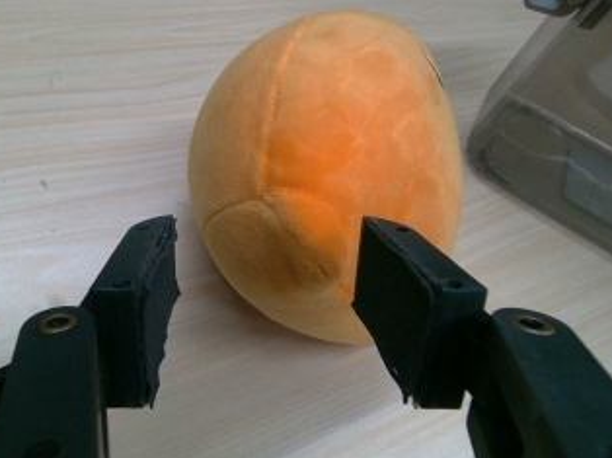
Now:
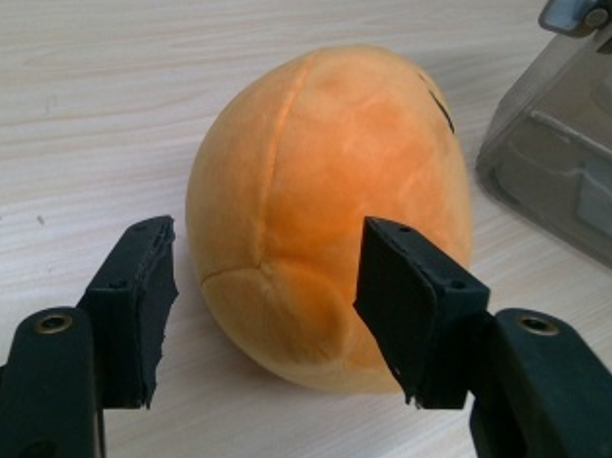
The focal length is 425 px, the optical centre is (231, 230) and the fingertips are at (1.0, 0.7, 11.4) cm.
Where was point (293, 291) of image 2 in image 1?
[294, 213]
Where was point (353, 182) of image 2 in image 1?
[350, 118]
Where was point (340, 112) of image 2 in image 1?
[337, 57]
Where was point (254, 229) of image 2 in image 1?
[256, 162]
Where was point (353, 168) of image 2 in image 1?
[350, 105]
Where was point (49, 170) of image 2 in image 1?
[53, 139]
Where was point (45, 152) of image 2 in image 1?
[49, 122]
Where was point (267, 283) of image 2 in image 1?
[269, 210]
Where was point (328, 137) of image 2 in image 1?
[326, 78]
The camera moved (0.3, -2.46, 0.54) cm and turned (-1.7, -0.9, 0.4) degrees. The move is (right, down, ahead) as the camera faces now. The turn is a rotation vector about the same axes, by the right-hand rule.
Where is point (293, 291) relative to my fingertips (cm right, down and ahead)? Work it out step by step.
Match in image 1: (294, 213)
Lens distortion: small
With the camera's turn undone = (294, 213) rotated by (1.7, 0.9, -0.4) degrees = (301, 200)
Shift in y = 200 − 291 = -91 px
Pixels from centre = 200 − 230 = -30 px
Depth = (focal length × move down − pixels from centre × move ahead) / shift = (425 × (-2.46) − (-30) × 0.54) / (-91) = (-1045.5 − (-16.2)) / (-91) = -1029.3 / (-91) = 11.3 cm
Right of the camera = (x − centre x) × depth / focal length = (293 − 231) × 11.3 / 425 = 1.6 cm
Down from the camera = (y − centre y) × depth / focal length = (291 − 230) × 11.3 / 425 = 1.6 cm
Offset = (right, down, depth) − fingertips = (1.6, 1.6, 11.3) − (1.0, 0.7, 11.4) = (0.6, 0.9, -0.1) cm
Is that point where the fingertips would close? yes
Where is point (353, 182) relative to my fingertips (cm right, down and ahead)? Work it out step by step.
Match in image 1: (350, 118)
Lens distortion: small
With the camera's turn undone = (350, 118) rotated by (1.7, 0.9, -0.4) degrees = (357, 103)
Shift in y = 103 − 182 = -79 px
Pixels from centre = 103 − 230 = -127 px
Depth = (focal length × move down − pixels from centre × move ahead) / shift = (425 × (-2.46) − (-127) × 0.54) / (-79) = (-1045.5 − (-68.58)) / (-79) = -976.92 / (-79) = 12.4 cm
Right of the camera = (x − centre x) × depth / focal length = (353 − 231) × 12.4 / 425 = 3.6 cm
Down from the camera = (y − centre y) × depth / focal length = (182 − 230) × 12.4 / 425 = -1.4 cm
Offset = (right, down, depth) − fingertips = (3.6, -1.4, 12.4) − (1.0, 0.7, 11.4) = (2.6, -2.1, 1.0) cm
Is that point where the fingertips would close? no
